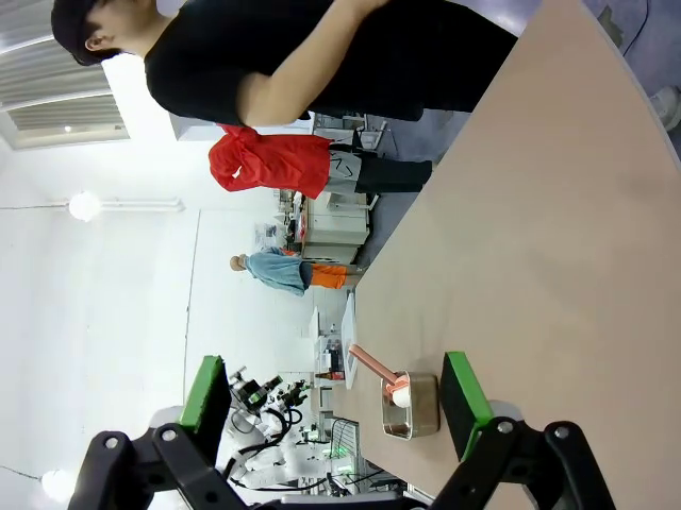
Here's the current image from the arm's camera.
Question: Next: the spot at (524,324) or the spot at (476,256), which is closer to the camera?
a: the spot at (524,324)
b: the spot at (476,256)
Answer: a: the spot at (524,324)

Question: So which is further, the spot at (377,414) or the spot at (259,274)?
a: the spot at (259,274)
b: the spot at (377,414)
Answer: a: the spot at (259,274)

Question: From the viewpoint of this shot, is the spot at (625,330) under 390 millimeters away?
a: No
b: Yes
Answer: b: Yes

